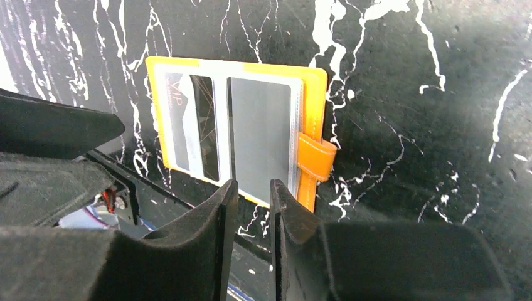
Let me know the length of the grey card located at (259, 100). Use inches.
Answer: 3.3 inches.
